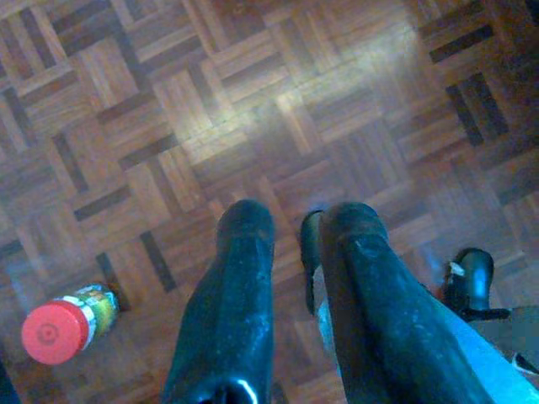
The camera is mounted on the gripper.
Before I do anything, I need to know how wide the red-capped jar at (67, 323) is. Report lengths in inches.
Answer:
Around 3.9 in
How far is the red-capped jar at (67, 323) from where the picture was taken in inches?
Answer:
Around 22.0 in
